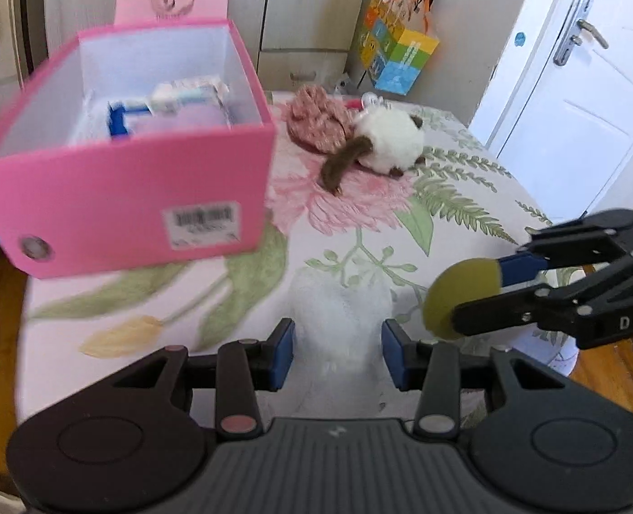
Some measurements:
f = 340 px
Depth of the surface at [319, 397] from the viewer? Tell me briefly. Looks like 19.7 centimetres.
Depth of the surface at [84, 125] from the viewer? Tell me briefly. Looks like 31.5 centimetres.
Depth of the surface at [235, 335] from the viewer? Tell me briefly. Looks like 21.2 centimetres.
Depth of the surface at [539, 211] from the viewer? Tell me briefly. Looks like 38.5 centimetres.
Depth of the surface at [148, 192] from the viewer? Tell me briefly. Looks like 17.7 centimetres.
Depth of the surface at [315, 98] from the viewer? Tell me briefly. Looks like 35.3 centimetres.
